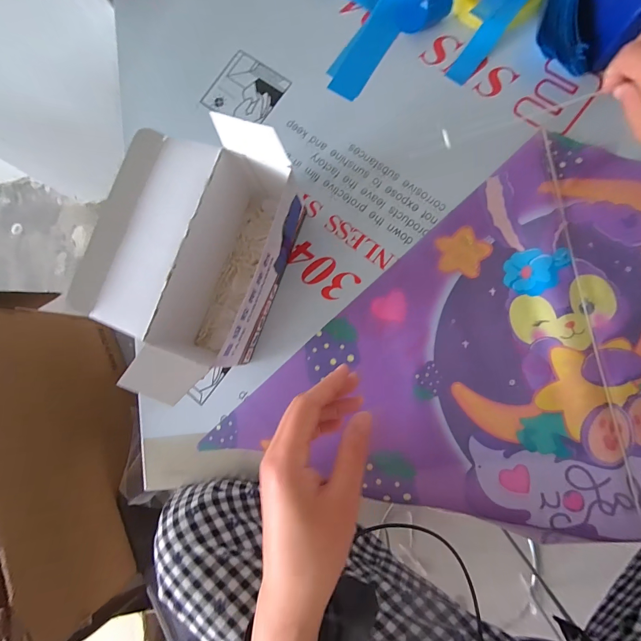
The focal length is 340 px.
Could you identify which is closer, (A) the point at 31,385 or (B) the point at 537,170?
(B) the point at 537,170

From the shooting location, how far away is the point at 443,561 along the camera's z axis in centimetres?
80.6

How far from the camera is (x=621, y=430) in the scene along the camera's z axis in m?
0.363

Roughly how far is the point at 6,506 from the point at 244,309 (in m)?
0.562

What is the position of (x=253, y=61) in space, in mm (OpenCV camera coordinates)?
(-92, -354, 465)

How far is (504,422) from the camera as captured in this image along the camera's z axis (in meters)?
0.380

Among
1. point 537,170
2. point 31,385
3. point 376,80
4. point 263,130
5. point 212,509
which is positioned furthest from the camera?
point 31,385

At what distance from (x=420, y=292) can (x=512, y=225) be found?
132 millimetres

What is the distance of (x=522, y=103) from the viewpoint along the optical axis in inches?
16.22

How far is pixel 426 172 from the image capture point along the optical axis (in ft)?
1.389

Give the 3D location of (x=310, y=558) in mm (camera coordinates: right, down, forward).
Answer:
(-6, 138, 198)

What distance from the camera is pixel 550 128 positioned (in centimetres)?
40.3

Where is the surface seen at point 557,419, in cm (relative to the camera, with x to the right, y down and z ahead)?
(26.0, 10.9, 37.4)

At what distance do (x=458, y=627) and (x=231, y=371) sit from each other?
1.162 feet

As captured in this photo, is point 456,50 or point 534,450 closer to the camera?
point 534,450

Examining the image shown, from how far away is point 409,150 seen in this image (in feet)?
1.407

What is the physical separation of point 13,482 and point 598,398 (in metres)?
0.858

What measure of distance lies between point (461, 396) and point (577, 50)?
0.410m

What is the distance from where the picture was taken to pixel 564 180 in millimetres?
393

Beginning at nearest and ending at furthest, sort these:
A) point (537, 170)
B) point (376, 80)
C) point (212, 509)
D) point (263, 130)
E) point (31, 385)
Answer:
point (263, 130) < point (212, 509) < point (537, 170) < point (376, 80) < point (31, 385)

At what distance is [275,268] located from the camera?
0.387 m

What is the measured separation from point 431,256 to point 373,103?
0.215 meters

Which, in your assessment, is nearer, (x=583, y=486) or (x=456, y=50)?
(x=583, y=486)
